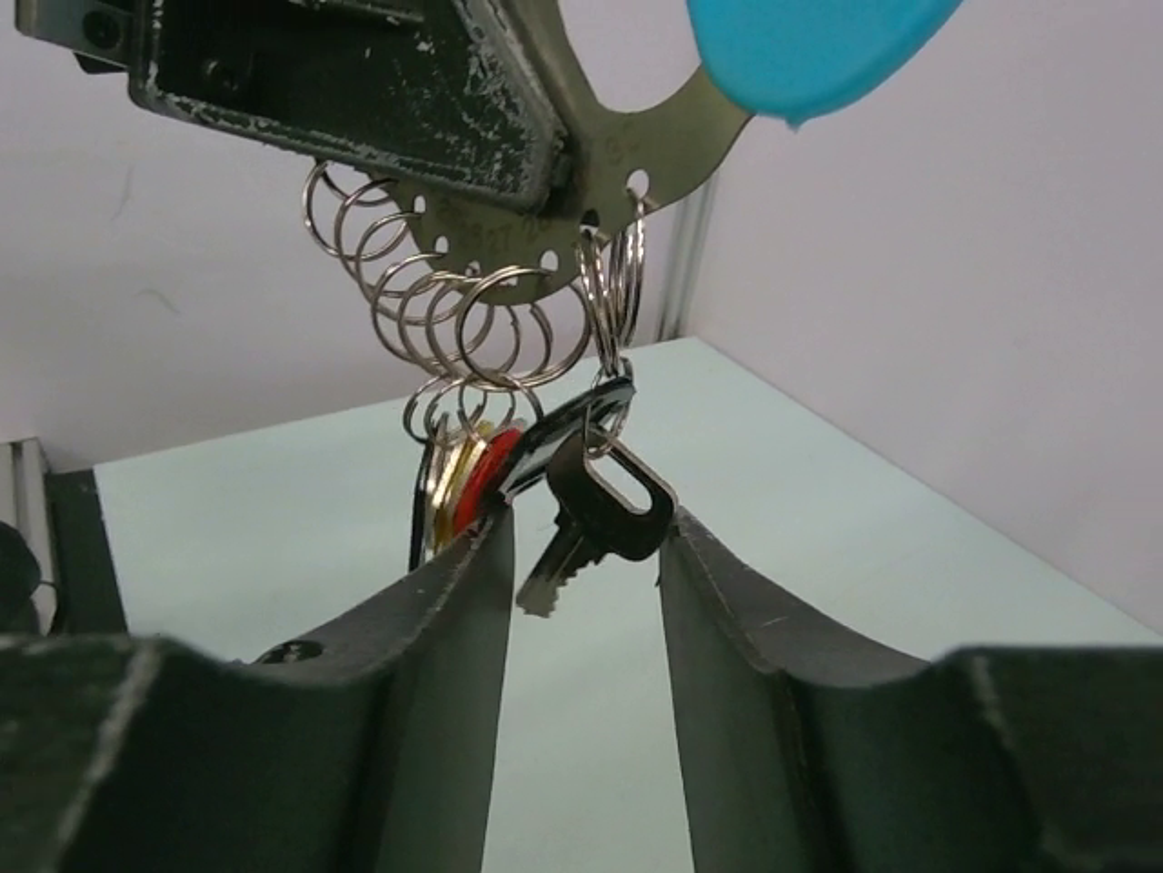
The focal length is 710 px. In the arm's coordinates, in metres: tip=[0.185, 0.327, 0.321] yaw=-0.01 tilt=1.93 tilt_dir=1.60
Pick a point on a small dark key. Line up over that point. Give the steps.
Small dark key: pixel (600, 526)
Going straight down, the gripper lands at: (584, 522)
Gap right in the image ~ 0.004 m
Gap up in the image ~ -0.005 m
Image right, in the arm's axes = (cos(yaw), sin(yaw)) = (cos(-0.01), sin(-0.01)) = (1.000, -0.010)
Image up, in the arm's axes = (-sin(yaw), cos(yaw)) = (0.010, 1.000)
Move = gap right * image right + gap up * image up = 0.004 * (1.000, -0.010) + (-0.005) * (0.010, 1.000) = (0.004, -0.005) m
Target = tip + move = (0.185, 0.327) + (0.004, -0.005) = (0.189, 0.322) m
Length of the move = sqrt(0.004**2 + (-0.005)**2) = 0.006 m
Lined up before moving (within 0.02 m)? 0.006 < 0.02, so yes
